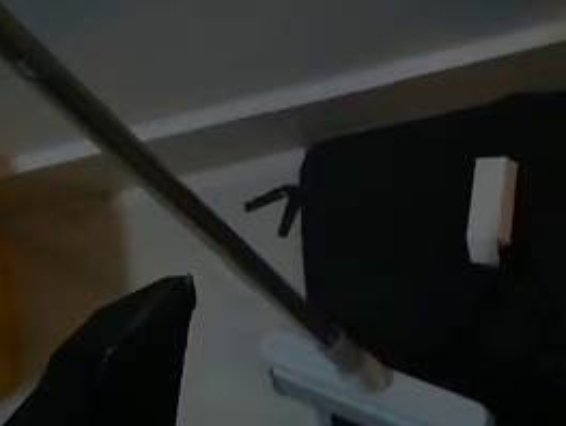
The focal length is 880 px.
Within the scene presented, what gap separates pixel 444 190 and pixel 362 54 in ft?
0.494

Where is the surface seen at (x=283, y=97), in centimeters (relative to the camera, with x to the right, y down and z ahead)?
(0.1, -9.8, 75.9)

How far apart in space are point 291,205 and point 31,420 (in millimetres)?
758

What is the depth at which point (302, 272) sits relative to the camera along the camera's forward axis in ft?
2.684

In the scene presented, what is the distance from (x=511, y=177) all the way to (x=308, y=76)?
7.53 inches

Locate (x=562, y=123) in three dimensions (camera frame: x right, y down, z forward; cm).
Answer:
(24.3, -7.8, 74.6)

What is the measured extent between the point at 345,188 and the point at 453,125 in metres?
0.114

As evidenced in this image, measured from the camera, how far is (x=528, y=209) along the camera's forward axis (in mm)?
742

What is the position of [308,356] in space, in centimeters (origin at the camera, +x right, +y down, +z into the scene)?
(2.2, 11.6, 72.1)

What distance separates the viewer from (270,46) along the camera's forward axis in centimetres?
67.9

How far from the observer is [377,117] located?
0.795 meters

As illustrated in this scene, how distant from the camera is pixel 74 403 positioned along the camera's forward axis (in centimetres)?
8.2

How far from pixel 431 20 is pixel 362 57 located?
0.074m

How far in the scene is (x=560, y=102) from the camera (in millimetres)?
750

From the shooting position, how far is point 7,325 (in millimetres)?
949

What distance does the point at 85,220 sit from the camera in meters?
0.948

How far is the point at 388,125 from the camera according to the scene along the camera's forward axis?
2.655 feet
